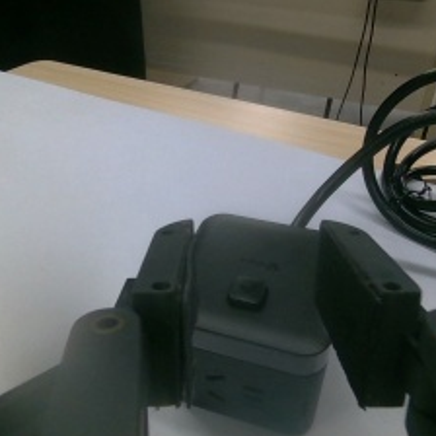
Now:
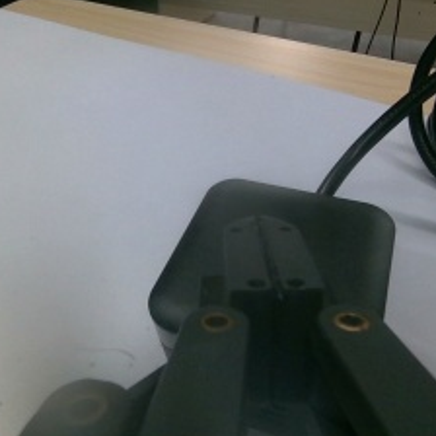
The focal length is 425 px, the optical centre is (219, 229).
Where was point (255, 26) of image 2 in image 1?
[235, 92]
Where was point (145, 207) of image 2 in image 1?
[142, 243]
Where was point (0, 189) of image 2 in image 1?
[13, 227]
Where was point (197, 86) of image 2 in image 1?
[186, 143]
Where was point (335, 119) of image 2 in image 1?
[305, 172]
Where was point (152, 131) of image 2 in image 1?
[148, 180]
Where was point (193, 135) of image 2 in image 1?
[184, 183]
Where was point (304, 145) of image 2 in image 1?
[279, 193]
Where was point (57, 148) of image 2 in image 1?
[63, 193]
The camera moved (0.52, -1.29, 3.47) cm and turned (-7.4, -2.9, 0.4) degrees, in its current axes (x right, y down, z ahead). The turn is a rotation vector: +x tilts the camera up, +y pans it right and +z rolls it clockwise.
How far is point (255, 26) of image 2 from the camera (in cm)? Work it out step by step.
Same point in image 1: (235, 92)
Lens distortion: small
With the camera's turn undone = (235, 92) rotated by (7.4, 2.9, -0.4) degrees = (257, 28)
Parallax in x = 257 - 255 = 2 px, too small to triangulate
Depth ≈ 138.3 cm
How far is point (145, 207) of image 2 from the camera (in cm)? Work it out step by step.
Same point in image 1: (142, 243)
Lens distortion: small
With the camera's turn undone = (142, 243) rotated by (7.4, 2.9, -0.4) degrees = (164, 189)
Parallax in x = 164 - 145 = 19 px
Pixels from centre = 164 - 219 = -55 px
Depth = (focal length * move right - pixels from centre * move ahead) / parallax = (425 * 0.52 - (-55) * 3.47) / 19 = (221 - (-190.85)) / 19 = 411.85 / 19 = 21.7 cm
